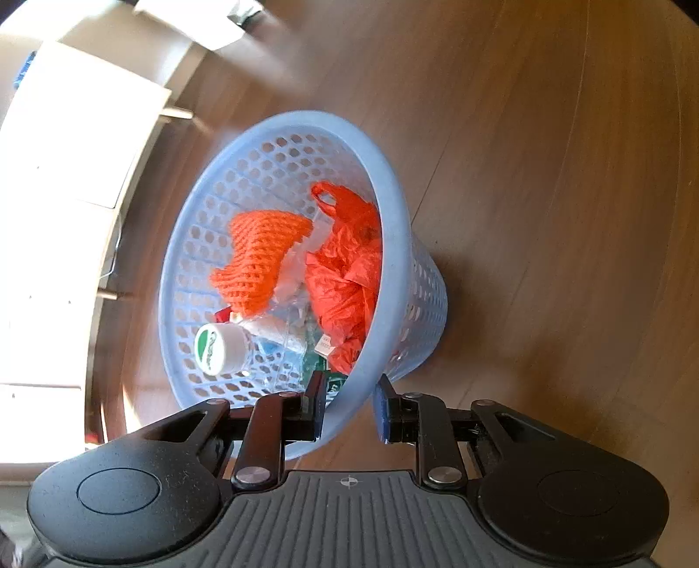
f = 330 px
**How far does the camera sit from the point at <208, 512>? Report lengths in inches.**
1.6 inches from the camera.

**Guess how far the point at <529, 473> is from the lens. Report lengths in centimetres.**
About 5.0 centimetres from the camera.

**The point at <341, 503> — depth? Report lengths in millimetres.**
Looks like 48 millimetres.

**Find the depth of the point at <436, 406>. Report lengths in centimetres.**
It's about 8.5 centimetres away.

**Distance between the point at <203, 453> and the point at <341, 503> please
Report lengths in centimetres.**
roughly 3.4 centimetres

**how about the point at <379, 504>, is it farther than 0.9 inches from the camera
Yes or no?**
Yes.

